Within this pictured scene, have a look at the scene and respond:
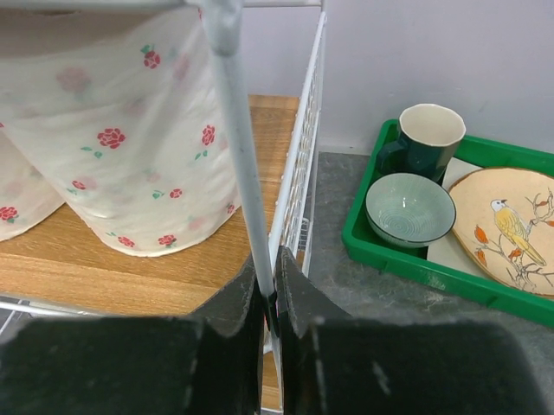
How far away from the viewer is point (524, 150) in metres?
0.478

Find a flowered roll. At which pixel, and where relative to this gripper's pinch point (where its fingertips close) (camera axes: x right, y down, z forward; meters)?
(121, 138), offset (-0.056, -0.047, -0.023)

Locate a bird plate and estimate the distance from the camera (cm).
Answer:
(511, 229), 44.4 cm

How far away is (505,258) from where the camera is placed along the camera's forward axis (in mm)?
421

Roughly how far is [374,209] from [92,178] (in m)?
0.361

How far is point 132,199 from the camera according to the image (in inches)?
5.92

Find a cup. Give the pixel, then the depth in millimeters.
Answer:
[430, 134], 446 millimeters

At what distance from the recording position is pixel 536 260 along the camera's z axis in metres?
0.417

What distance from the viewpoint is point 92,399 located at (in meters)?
0.029

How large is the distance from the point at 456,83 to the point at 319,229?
29.3 cm

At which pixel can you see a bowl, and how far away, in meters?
[409, 210], 0.439 meters

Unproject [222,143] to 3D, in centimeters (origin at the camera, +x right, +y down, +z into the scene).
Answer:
(-2.6, -3.3, 17.0)

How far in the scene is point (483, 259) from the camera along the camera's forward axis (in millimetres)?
417

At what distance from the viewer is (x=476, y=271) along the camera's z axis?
1.346 ft

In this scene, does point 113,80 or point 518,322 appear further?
point 518,322

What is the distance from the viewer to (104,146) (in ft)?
0.415

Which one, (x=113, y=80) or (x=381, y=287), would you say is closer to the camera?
(x=113, y=80)

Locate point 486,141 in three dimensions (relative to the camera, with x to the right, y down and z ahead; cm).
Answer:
(31.1, -9.9, 49.5)

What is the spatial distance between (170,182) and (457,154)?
0.500m

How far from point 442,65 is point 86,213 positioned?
0.494 m

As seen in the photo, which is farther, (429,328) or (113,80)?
(113,80)
